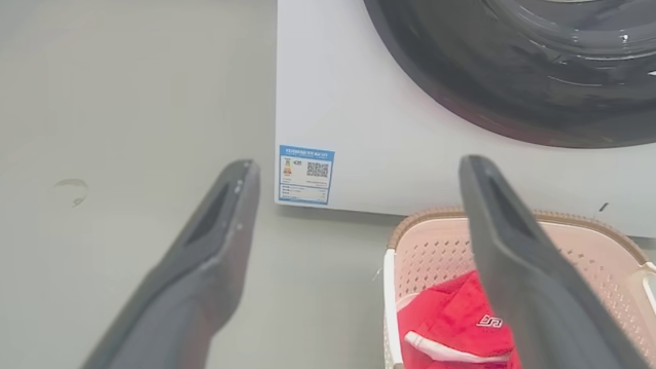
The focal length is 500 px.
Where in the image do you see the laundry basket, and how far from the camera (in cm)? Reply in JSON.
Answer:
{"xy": [630, 262], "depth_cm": 54.6}

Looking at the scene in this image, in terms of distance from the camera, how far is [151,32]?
101.6cm

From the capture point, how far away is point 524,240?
8.0cm

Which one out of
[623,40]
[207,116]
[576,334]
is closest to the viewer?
[576,334]

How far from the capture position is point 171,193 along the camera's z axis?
29.55 inches

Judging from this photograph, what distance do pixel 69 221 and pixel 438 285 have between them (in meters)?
0.497

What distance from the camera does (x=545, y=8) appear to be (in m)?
0.458

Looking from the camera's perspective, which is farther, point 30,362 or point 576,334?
point 30,362

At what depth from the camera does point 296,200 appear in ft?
2.318

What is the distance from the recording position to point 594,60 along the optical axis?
459 mm

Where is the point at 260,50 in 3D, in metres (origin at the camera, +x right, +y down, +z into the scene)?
(-0.134, -0.268, 1.001)

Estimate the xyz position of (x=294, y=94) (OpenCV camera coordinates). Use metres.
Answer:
(-0.036, -0.100, 0.556)

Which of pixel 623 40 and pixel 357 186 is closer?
pixel 623 40

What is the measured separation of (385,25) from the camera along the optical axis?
444mm

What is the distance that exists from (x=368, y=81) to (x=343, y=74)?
0.092 ft

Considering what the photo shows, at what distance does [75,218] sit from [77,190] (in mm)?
50

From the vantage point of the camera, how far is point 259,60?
97.6 cm

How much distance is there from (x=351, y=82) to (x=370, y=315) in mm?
294
